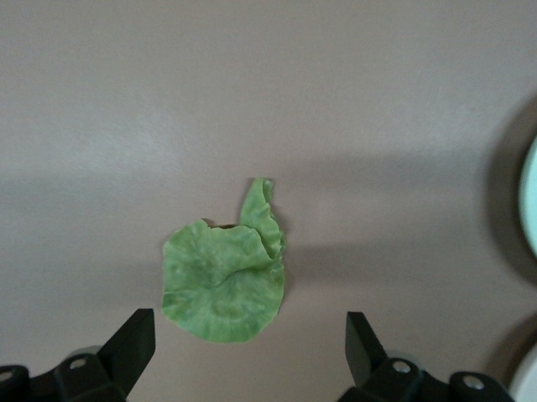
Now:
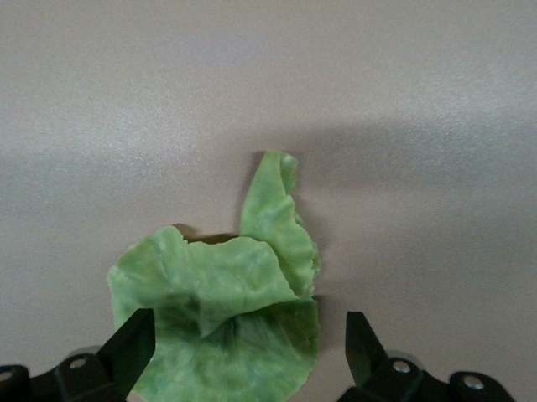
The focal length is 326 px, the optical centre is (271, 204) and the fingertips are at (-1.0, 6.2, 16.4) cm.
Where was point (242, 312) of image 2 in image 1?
[240, 269]
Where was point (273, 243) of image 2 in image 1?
[258, 229]
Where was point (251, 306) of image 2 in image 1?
[245, 265]
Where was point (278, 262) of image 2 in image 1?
[261, 239]
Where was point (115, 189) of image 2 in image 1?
[165, 198]
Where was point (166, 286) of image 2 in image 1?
[196, 254]
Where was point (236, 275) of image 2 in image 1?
[237, 246]
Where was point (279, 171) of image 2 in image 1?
[262, 189]
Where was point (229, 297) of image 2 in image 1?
[233, 260]
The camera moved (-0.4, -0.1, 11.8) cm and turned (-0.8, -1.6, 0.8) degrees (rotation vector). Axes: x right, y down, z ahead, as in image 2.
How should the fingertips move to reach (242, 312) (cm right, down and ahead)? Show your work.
In image 1: (240, 269)
Lens distortion: small
Corrected for the turn = (240, 269) rotated by (0.8, 1.6, -0.8) degrees = (250, 265)
Shift in y = 265 − 312 = -47 px
Pixels from centre = 265 − 204 = 61 px
Depth = (focal length × move down − pixels from centre × move ahead) ÷ shift = (326 × (-0.1) − 61 × 11.8) ÷ (-47) = (-32.6 − 719.8) ÷ (-47) = -752.4 ÷ (-47) = 16.0 cm
Right of the camera = (x − centre x) × depth ÷ focal length = (242 − 271) × 16.0 ÷ 326 = -1.4 cm
Down from the camera = (y − centre y) × depth ÷ focal length = (312 − 204) × 16.0 ÷ 326 = 5.3 cm
From the fingertips = (right, down, depth) − fingertips = (-1.4, 5.3, 16.0) − (-1.0, 6.2, 16.4) = (-0.4, -0.9, -0.4) cm
Would closing now pinch that exact spot? yes
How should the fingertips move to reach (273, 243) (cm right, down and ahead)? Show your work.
In image 1: (258, 229)
Lens distortion: small
Corrected for the turn = (258, 229) rotated by (0.8, 1.6, -0.8) degrees = (267, 225)
Shift in y = 225 − 243 = -18 px
Pixels from centre = 225 − 204 = 21 px
Depth = (focal length × move down − pixels from centre × move ahead) ÷ shift = (326 × (-0.1) − 21 × 11.8) ÷ (-18) = (-32.6 − 247.8) ÷ (-18) = -280.4 ÷ (-18) = 15.6 cm
Right of the camera = (x − centre x) × depth ÷ focal length = (273 − 271) × 15.6 ÷ 326 = 0.1 cm
Down from the camera = (y − centre y) × depth ÷ focal length = (243 − 204) × 15.6 ÷ 326 = 1.9 cm
From the fingertips = (right, down, depth) − fingertips = (0.1, 1.9, 15.6) − (-1.0, 6.2, 16.4) = (1.1, -4.3, -0.8) cm
Would closing now pinch that exact spot? no
